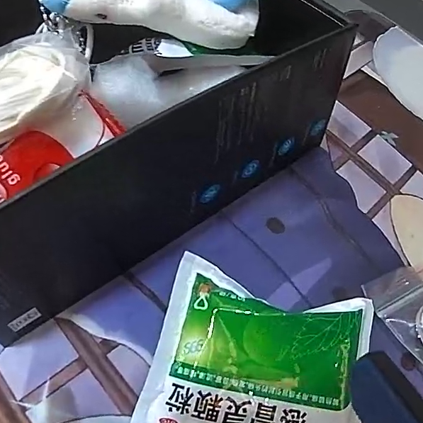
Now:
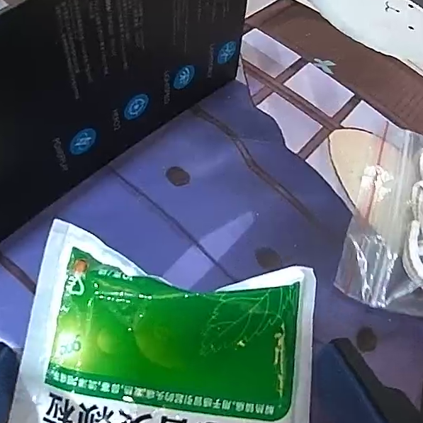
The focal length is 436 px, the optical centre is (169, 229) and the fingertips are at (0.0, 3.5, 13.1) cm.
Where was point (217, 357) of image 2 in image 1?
[302, 361]
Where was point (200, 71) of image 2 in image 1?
[297, 141]
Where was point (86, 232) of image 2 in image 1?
[208, 263]
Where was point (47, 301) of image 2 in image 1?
[177, 313]
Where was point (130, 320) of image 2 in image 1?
[241, 330]
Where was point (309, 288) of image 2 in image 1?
[368, 314]
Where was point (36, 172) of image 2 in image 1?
[171, 215]
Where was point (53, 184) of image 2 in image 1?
[181, 224]
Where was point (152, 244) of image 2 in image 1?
[257, 276]
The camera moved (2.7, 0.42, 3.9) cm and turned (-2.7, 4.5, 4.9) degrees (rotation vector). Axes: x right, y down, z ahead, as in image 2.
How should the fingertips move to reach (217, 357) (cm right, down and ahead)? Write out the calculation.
Match in image 1: (302, 361)
Lens distortion: too large to triangulate
Depth by eye ~ 10.9 cm
Right of the camera = (x - centre x) * depth / focal length = (217 - 169) * 10.9 / 436 = 1.2 cm
Down from the camera = (y - centre y) * depth / focal length = (357 - 229) * 10.9 / 436 = 3.2 cm
From the fingertips = (right, down, depth) - fingertips = (1.2, 3.2, 10.9) - (0.0, 3.5, 13.1) = (1.2, -0.3, -2.2) cm
Between the fingers? yes
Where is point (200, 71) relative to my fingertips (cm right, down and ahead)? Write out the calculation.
Match in image 1: (297, 141)
Lens distortion: too large to triangulate
Depth by eye ~ 14.5 cm
Right of the camera ~ 1.1 cm
Down from the camera ~ -5.5 cm
From the fingertips = (right, down, depth) - fingertips = (1.1, -5.5, 14.5) - (0.0, 3.5, 13.1) = (1.1, -9.0, 1.4) cm
Between the fingers? no
